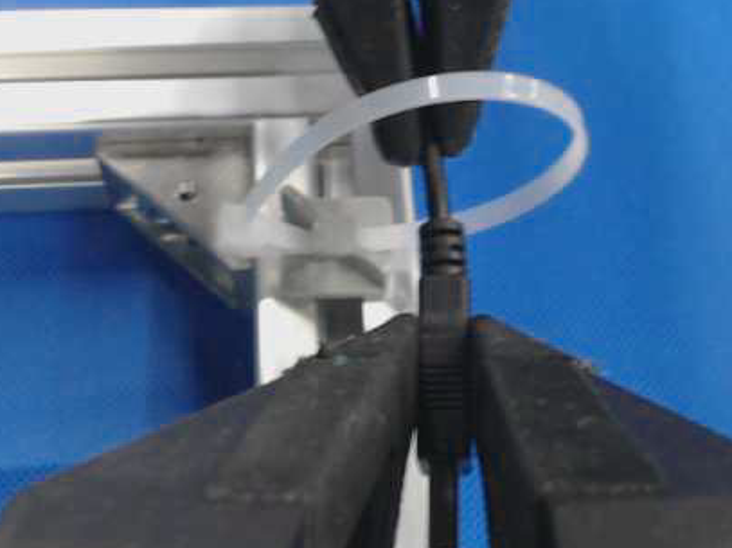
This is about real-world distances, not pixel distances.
<question>Straight-line distance, pixel (x=678, y=92) to pixel (x=651, y=22)?</question>
<answer>0.022 m</answer>
<question>Between pixel (x=436, y=239) and pixel (x=705, y=144), which is nearer the lens?</question>
<answer>Pixel (x=436, y=239)</answer>
<question>quick check: pixel (x=401, y=139) or pixel (x=651, y=22) closer to cam?</question>
<answer>Pixel (x=401, y=139)</answer>
<question>How far from the camera would you say pixel (x=187, y=53) is?</question>
<answer>0.235 m</answer>
<question>Does the gap between the lens and pixel (x=304, y=61) exceed 0.1 m?</question>
<answer>Yes</answer>
<question>If I'm looking through this camera, how far away is pixel (x=678, y=92)?</question>
<answer>0.264 m</answer>
